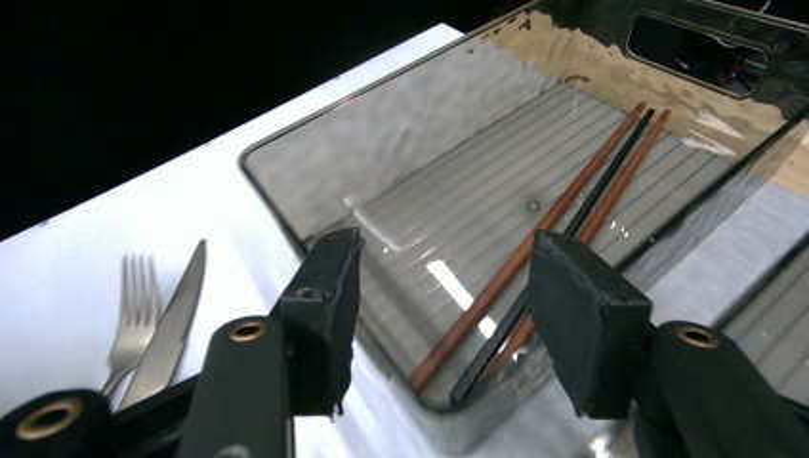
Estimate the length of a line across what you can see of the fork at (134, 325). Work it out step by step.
True size ≈ 6.3 cm
Edge pixels: (127, 373), (146, 257)
Size in the image = √((146 - 127)² + (373 - 257)²) = 118 px
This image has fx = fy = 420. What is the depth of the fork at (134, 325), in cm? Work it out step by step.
Distance = focal length · true size / size in the image = 420 · 6.3 / 118 = 22.4 cm
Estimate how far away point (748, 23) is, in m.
0.221
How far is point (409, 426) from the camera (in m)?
0.184
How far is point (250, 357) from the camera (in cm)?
6.1
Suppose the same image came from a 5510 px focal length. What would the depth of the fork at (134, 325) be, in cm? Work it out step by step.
Distance = focal length · true size / size in the image = 5510 · 6.3 / 118 = 294.2 cm
